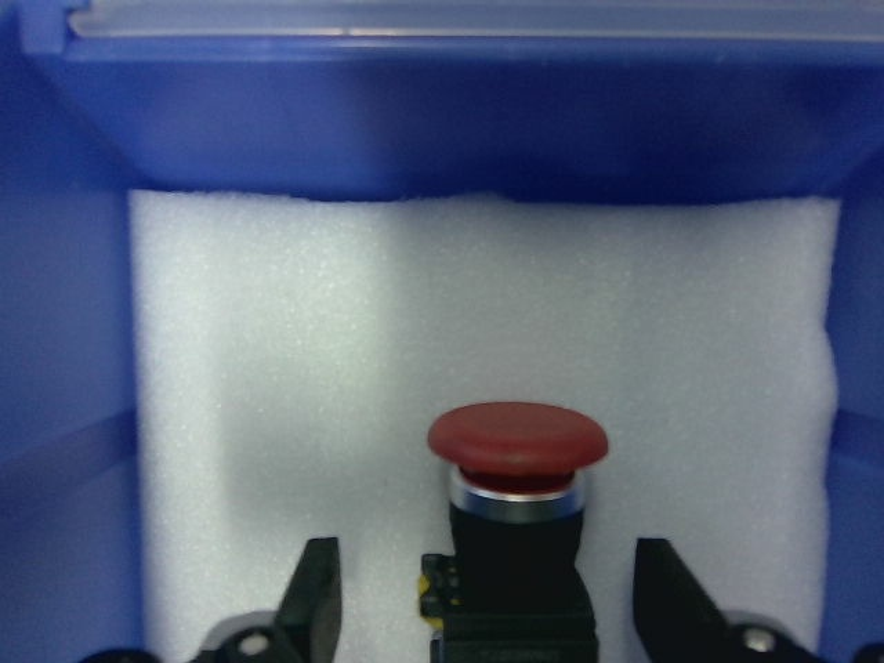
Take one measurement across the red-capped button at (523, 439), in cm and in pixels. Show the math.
Actual span ≈ 3.8 cm
Edges: (428, 439), (607, 439)
Span in pixels = 607 - 428 = 179 px
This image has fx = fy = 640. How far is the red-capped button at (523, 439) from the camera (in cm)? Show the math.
Distance = focal length · actual span / span in pixels = 640 · 3.8 / 179 = 13.6 cm
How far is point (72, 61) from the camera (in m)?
0.118
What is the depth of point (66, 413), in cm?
13.2
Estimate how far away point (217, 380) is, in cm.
15.7
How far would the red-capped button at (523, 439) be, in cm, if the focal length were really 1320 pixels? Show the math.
Distance = focal length · actual span / span in pixels = 1320 · 3.8 / 179 = 28.0 cm
